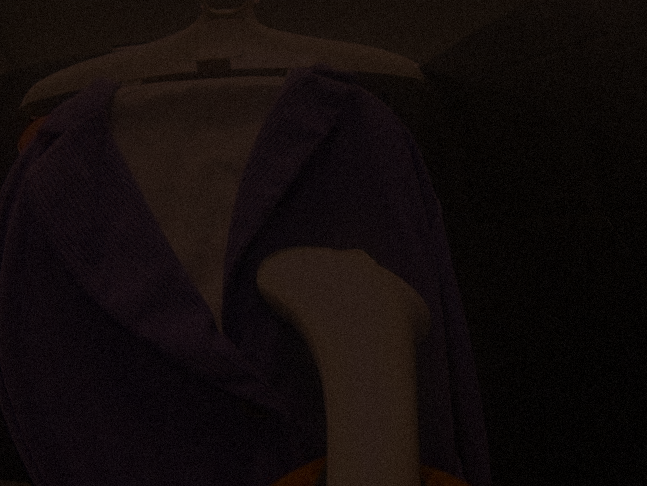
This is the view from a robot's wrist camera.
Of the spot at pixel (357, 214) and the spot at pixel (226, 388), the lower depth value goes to the spot at pixel (226, 388).
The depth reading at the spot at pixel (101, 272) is 19.4 centimetres.
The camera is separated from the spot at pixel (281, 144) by 25.2 centimetres.
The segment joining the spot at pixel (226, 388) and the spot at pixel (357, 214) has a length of 16.0 centimetres.
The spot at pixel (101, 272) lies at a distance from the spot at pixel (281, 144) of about 14.9 centimetres.
